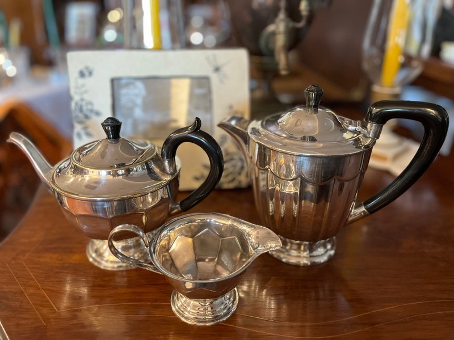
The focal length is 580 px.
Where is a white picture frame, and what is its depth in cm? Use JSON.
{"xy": [164, 69], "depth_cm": 79.0}
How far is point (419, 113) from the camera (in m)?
0.595
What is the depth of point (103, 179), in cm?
60.0
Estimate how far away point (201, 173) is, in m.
0.804
